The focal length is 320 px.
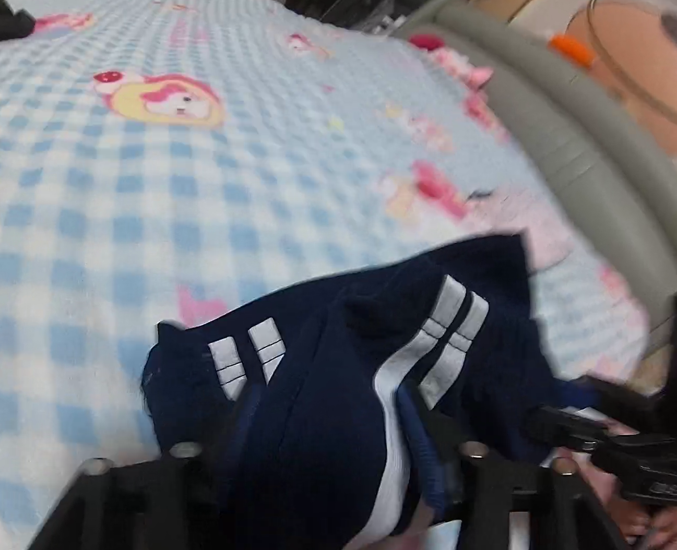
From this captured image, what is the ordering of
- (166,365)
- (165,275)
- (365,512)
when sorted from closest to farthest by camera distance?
(365,512) < (166,365) < (165,275)

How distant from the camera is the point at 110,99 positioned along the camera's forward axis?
0.264 meters

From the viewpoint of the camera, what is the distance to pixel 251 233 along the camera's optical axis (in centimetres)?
22.7

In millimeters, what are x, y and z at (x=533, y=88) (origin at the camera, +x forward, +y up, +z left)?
(890, 708, -718)

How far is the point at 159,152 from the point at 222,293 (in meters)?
0.163

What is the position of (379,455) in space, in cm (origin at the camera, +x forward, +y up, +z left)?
(9.1, -5.7, -1.4)

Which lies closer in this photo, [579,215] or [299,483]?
[299,483]

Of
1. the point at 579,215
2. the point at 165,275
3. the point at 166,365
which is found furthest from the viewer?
the point at 579,215

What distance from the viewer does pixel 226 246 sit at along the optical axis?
20.5cm

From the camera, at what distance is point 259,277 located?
0.203 m

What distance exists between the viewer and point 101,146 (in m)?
0.206

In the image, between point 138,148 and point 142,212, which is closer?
point 142,212

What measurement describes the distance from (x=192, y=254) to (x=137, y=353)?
0.250 feet

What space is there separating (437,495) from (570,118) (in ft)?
4.011

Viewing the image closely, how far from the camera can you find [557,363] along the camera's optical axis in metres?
0.369

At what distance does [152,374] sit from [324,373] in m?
0.080

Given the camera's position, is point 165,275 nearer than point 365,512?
No

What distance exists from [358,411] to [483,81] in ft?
4.460

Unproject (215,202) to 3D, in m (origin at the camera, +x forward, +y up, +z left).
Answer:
(0.229, 0.057, 0.092)

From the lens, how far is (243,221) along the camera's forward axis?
230 mm

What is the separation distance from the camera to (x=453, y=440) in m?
0.080

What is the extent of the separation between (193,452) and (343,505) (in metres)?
0.050

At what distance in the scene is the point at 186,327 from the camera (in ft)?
0.493
